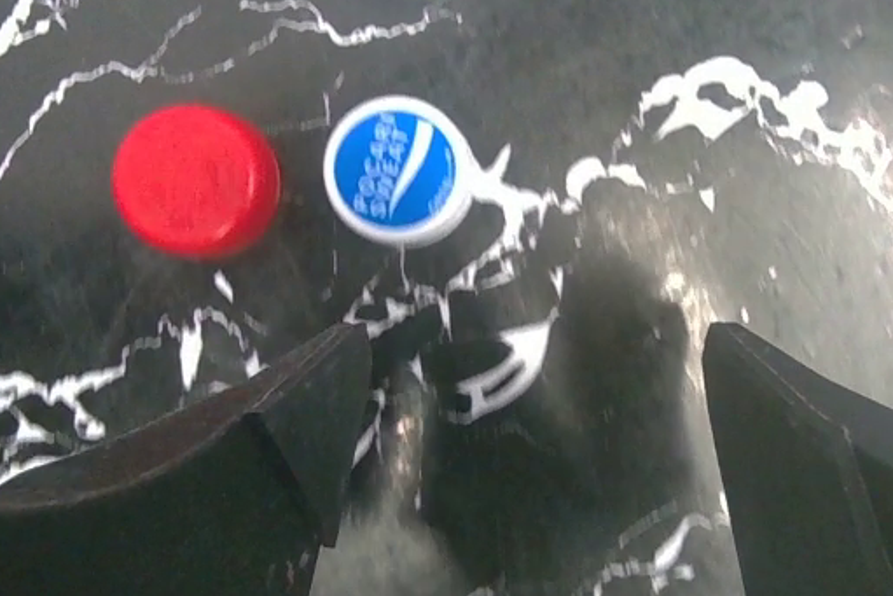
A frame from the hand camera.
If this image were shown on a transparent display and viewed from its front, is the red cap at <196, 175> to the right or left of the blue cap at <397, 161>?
Left
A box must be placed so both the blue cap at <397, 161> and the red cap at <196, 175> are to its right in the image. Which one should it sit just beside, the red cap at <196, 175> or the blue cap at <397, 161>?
The red cap
